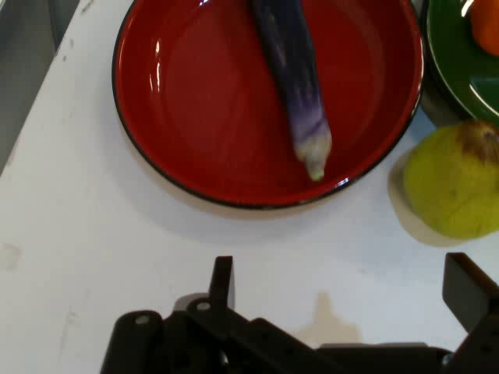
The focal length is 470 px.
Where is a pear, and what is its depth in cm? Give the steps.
Location: (451, 171)
Opposite edges: (451, 126), (451, 236)
Size in pixels = 236 - 126 = 110 px
Actual size ≈ 7.3 cm
Distance from the camera = focal length * actual size / size in pixels = 470 * 7.3 / 110 = 31.2 cm
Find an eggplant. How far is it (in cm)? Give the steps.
Location: (281, 22)
Opposite edges: (279, 91), (318, 80)
Size in pixels = sqrt((318 - 279)^2 + (91 - 80)^2) = 41 px
Actual size ≈ 3.2 cm
Distance from the camera = focal length * actual size / size in pixels = 470 * 3.2 / 41 = 36.7 cm
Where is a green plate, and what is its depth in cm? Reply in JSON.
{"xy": [466, 69], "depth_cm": 37.6}
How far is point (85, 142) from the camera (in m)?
0.408
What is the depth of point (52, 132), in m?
0.414
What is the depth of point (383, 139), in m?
0.343
